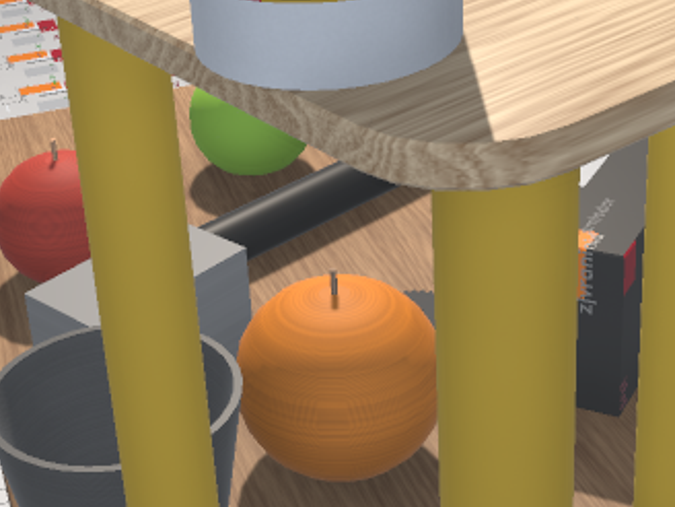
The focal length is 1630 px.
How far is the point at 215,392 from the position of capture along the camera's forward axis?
1.900 ft

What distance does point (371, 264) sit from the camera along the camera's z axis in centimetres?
77.1

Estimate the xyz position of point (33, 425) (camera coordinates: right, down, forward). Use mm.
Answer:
(-109, 62, 581)

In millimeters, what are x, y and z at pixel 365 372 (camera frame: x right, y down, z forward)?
(10, 42, 585)

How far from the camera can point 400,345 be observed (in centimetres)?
59.4

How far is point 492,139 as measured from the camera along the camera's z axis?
24.5cm

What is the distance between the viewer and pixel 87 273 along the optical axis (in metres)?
0.676

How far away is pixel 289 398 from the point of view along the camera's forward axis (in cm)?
58.9

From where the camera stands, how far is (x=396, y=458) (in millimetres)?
605

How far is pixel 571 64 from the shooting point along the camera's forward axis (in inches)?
10.51

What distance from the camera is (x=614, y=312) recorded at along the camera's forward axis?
63.3 cm
